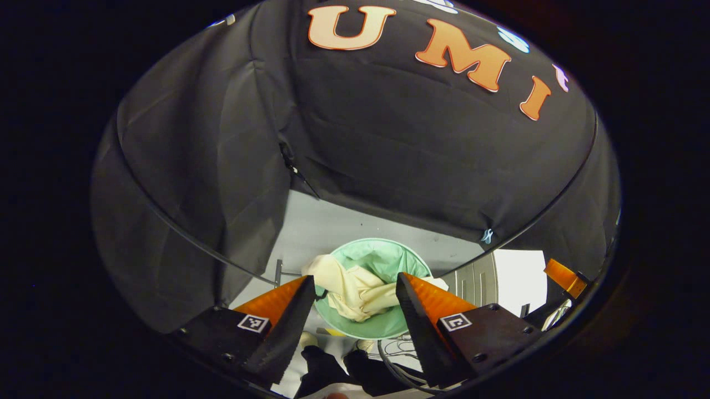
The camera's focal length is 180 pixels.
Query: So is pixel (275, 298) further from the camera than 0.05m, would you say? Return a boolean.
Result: True
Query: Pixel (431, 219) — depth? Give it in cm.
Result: Close to 101.3cm.
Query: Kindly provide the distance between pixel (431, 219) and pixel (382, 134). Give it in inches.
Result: It comes to 25.6in.
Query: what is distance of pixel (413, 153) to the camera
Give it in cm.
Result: Roughly 72.2cm from the viewpoint.
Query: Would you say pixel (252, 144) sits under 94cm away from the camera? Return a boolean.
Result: True
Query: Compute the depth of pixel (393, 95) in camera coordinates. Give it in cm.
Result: Depth: 54.4cm.
